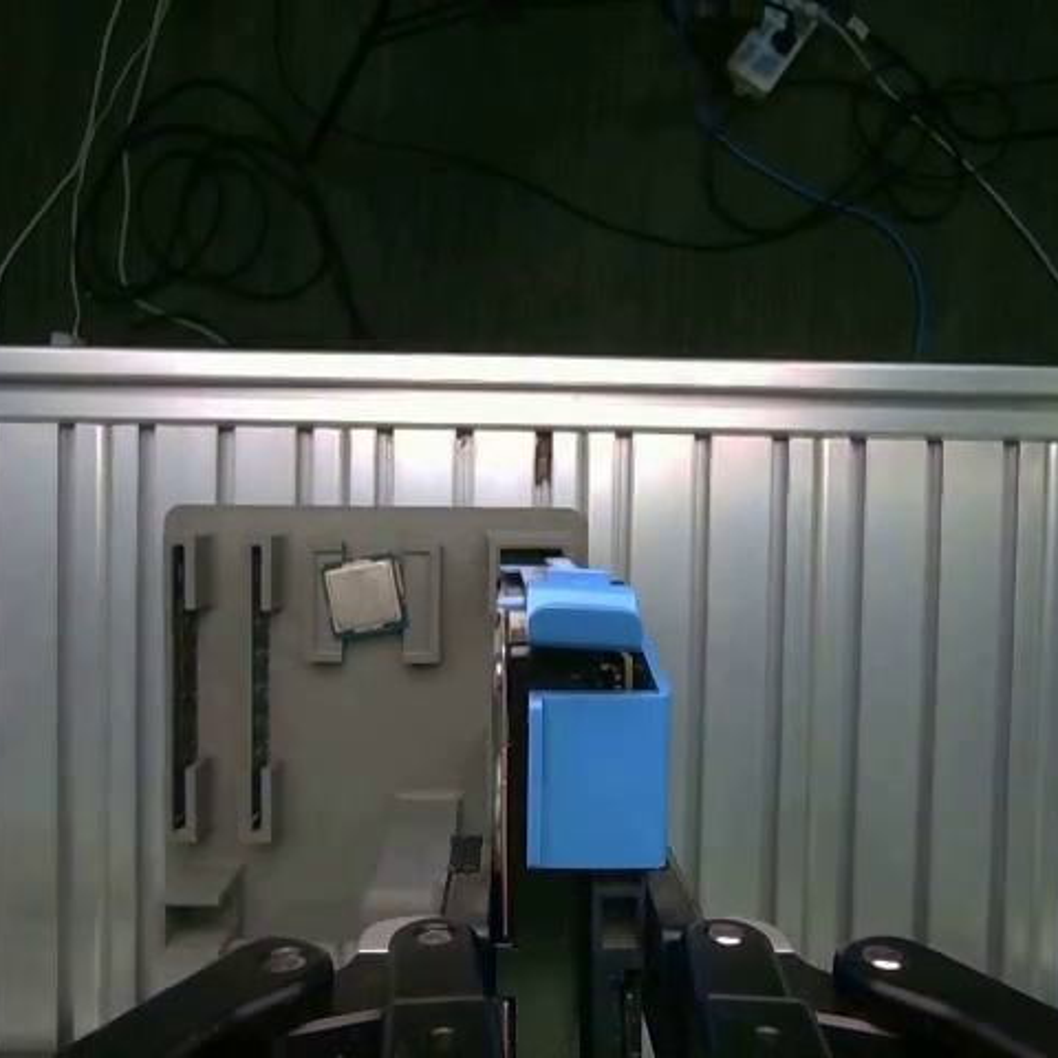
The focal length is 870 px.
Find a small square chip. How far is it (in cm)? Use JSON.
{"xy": [364, 589], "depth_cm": 42.0}
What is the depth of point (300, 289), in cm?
127.8
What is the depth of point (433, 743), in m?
0.433
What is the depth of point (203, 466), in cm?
43.8
